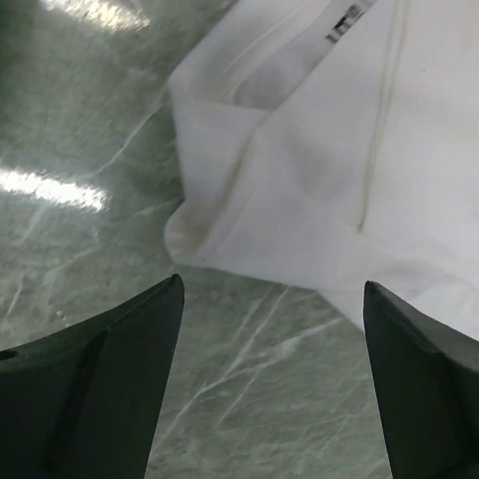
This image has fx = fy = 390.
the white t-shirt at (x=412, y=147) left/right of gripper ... Right.
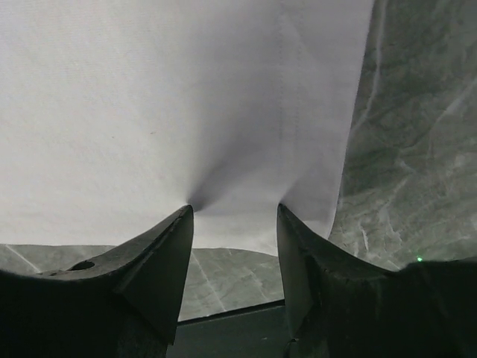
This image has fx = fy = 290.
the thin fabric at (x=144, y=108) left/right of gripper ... Left.
